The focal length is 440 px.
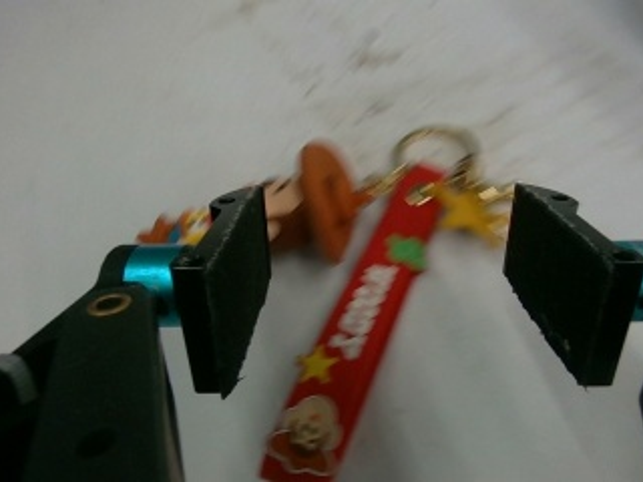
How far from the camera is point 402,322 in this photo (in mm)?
135

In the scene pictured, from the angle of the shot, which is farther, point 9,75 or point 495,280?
point 9,75

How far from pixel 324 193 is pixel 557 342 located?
0.285ft

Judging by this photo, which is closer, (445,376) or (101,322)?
(101,322)

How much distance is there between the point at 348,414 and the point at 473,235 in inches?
2.78

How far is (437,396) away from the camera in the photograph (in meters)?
0.124

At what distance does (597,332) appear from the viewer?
2.81 inches

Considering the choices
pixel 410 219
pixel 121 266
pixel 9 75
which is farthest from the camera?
pixel 9 75

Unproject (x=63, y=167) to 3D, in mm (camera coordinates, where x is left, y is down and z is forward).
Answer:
(104, -30, 184)

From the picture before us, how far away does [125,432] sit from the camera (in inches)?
1.97

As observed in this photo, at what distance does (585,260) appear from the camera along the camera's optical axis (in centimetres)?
7.5

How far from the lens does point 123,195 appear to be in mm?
173

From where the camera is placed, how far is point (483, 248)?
0.143m

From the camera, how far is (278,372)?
135 mm

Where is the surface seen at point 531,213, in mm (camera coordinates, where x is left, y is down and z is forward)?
(-45, -6, 91)

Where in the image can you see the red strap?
[360, 322]

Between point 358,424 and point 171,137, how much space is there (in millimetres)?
132
